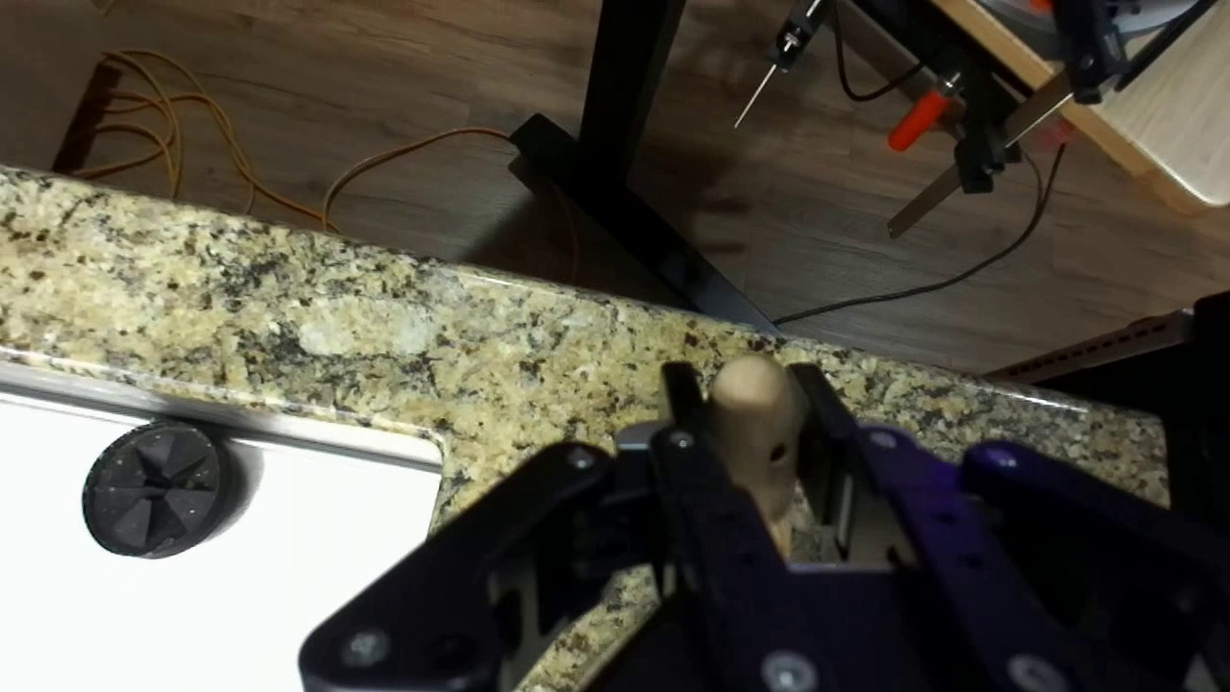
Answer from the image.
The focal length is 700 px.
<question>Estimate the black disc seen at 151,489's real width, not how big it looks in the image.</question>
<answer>3.4 inches</answer>
